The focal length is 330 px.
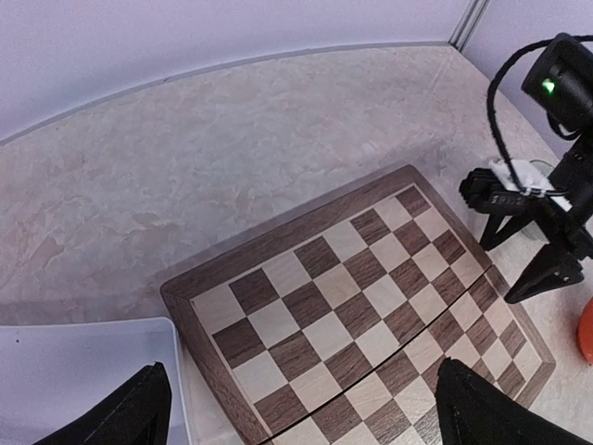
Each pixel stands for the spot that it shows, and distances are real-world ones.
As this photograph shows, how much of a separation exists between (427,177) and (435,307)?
0.568ft

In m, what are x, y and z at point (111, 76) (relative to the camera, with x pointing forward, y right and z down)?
(0.371, -0.257, -0.203)

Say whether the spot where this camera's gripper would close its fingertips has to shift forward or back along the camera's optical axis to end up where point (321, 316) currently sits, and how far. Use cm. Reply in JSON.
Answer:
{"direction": "forward", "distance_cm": 15.8}

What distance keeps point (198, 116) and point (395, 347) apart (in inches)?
12.87

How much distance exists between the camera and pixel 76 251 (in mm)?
266

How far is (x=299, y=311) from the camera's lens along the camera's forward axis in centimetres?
25.1

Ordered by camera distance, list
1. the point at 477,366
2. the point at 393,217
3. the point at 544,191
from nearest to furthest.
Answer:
the point at 544,191 < the point at 477,366 < the point at 393,217

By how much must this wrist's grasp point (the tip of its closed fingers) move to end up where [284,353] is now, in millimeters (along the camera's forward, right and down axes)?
(139, -11, 47)

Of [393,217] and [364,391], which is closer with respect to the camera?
[364,391]

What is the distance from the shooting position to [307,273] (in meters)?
0.268

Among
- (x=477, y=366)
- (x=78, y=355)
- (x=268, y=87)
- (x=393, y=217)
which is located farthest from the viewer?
(x=268, y=87)

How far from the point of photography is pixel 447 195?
369 mm

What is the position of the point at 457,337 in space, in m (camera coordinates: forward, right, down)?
(0.257, 0.143, 0.102)

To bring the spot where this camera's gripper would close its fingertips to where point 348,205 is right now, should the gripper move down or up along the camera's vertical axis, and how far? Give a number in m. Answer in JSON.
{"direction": "up", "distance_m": 0.068}

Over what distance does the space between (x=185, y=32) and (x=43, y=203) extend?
28.6cm

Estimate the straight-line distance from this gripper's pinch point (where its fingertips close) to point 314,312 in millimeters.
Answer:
160

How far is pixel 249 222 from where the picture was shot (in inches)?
12.23

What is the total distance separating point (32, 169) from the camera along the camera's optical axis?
29.9 centimetres

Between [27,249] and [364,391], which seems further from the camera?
[27,249]

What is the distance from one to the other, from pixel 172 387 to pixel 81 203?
207 millimetres

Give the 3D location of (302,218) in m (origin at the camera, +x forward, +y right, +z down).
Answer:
(0.294, 0.004, -0.004)

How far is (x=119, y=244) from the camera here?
0.912ft

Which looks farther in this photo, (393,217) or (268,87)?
(268,87)

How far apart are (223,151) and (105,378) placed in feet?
0.843

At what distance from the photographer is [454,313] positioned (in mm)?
268

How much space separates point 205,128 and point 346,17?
0.325 metres

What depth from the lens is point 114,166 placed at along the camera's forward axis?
1.043ft
